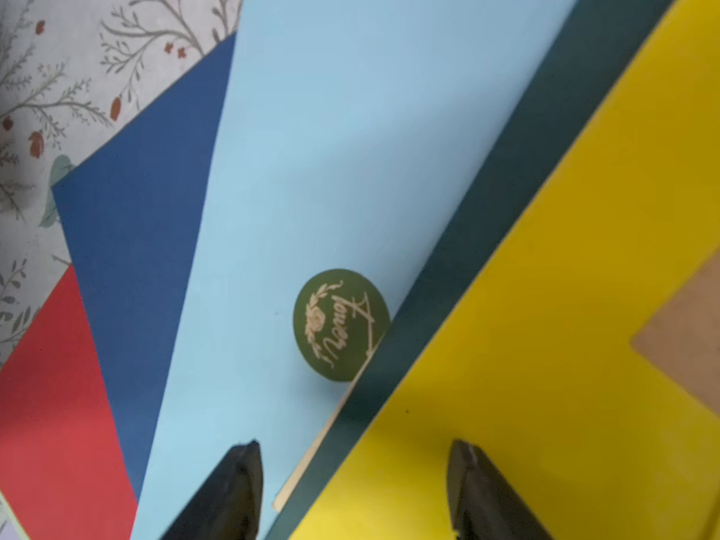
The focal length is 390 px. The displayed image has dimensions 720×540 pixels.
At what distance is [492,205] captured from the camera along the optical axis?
97mm

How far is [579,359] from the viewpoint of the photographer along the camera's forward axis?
0.090 metres

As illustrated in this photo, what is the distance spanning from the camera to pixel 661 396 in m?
0.085

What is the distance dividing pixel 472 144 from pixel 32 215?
0.623 ft

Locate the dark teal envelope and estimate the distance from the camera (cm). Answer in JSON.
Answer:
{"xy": [513, 177], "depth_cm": 9.4}

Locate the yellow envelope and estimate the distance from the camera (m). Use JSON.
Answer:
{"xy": [647, 207], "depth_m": 0.083}

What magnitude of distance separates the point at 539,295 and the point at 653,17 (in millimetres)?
59

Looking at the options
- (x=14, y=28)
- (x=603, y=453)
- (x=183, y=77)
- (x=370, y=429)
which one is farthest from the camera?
(x=14, y=28)

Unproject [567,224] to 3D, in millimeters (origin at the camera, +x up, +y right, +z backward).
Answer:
(10, 47, -89)

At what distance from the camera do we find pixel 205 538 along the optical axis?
70mm

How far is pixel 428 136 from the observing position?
0.101m

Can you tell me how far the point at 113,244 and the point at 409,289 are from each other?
0.118m

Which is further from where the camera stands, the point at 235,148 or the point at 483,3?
the point at 235,148

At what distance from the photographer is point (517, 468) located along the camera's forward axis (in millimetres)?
97

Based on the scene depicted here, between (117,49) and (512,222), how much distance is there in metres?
0.155

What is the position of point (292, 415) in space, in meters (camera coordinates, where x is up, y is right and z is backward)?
(-0.042, -0.021, -0.125)

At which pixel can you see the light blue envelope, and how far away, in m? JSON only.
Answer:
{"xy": [344, 116], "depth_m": 0.109}

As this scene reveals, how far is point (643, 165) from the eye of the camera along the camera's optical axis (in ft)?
0.269

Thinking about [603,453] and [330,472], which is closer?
[603,453]

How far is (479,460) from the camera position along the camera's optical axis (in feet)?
0.297
